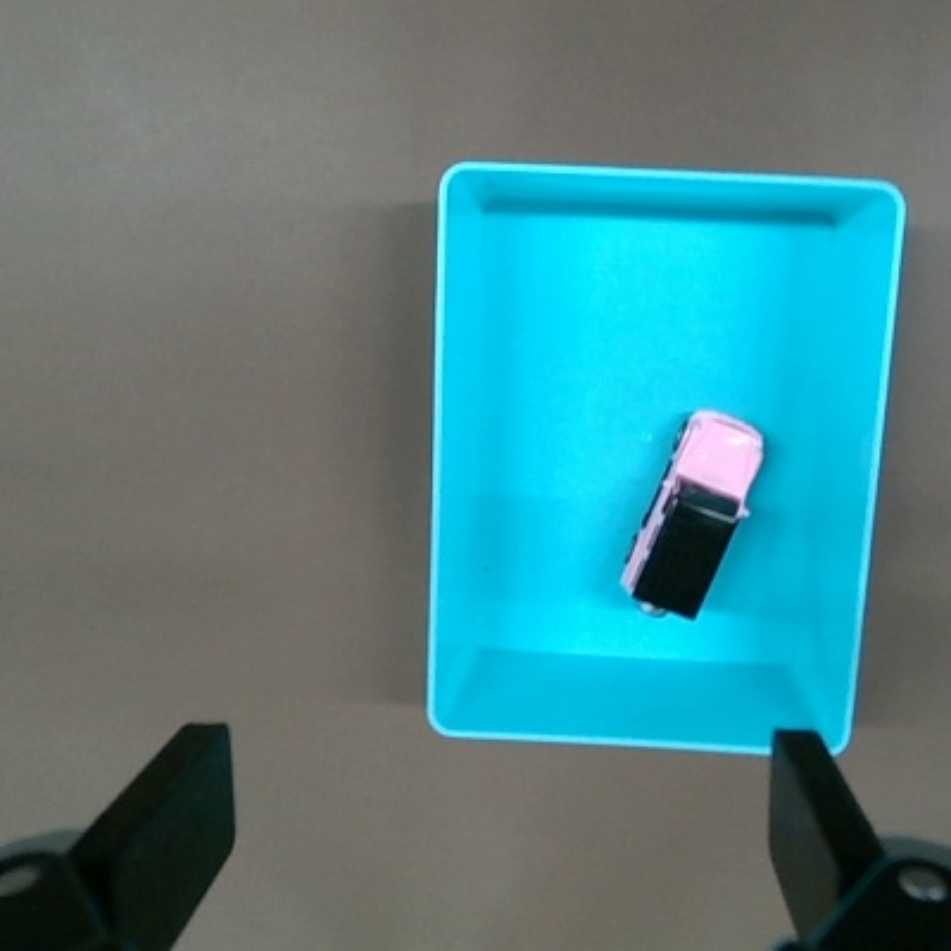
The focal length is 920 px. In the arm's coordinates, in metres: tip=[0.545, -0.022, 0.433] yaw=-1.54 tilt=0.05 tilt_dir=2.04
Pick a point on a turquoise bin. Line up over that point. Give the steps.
Turquoise bin: pixel (616, 303)
Spot straight below the gripper: (578, 414)
Gap right in the image ≈ 0.025 m
Gap up in the image ≈ 0.071 m
Image right, in the arm's axes = (cos(yaw), sin(yaw)) = (cos(-1.54), sin(-1.54)) = (0.031, -1.000)
Image up, in the arm's axes = (-sin(yaw), cos(yaw)) = (1.000, 0.031)
Move = gap right × image right + gap up × image up = 0.025 × (0.031, -1.000) + 0.071 × (1.000, 0.031) = (0.072, -0.023) m
New position = tip + move = (0.545, -0.022) + (0.072, -0.023) = (0.617, -0.045) m
Distance to move = √(0.072² + (-0.023)²) = 0.076 m
Lined up already (within 0.02 m)? 0.076 ≥ 0.02, so no
